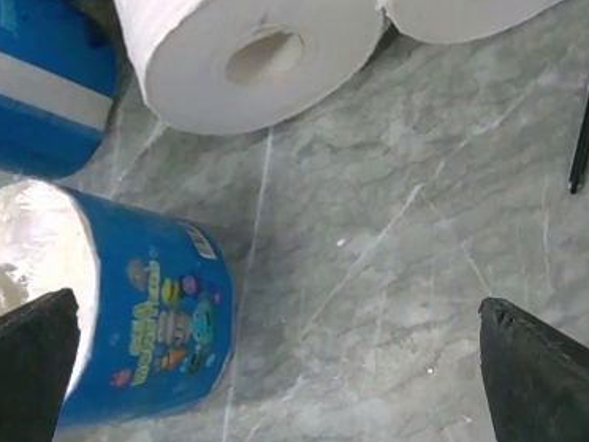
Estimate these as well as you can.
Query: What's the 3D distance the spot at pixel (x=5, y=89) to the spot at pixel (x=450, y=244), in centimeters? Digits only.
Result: 23.3
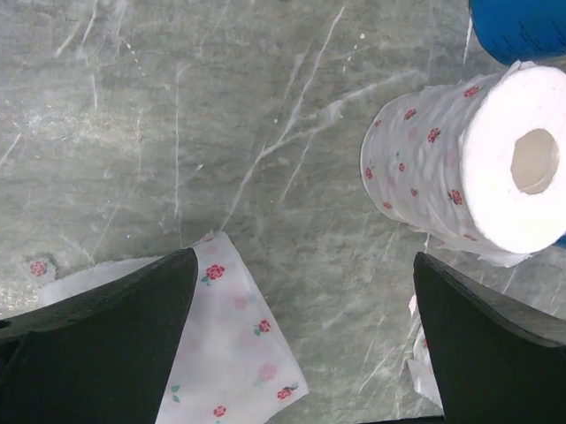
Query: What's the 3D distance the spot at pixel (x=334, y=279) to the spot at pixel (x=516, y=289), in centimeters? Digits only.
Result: 21.4
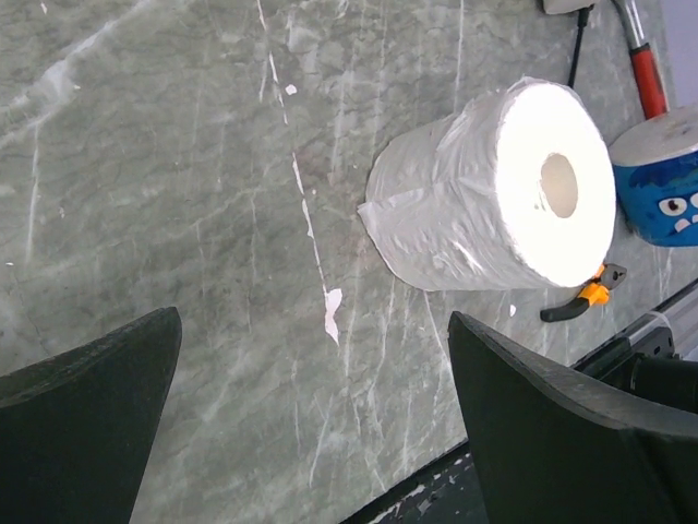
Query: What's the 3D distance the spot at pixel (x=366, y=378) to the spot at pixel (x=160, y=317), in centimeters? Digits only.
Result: 18.5
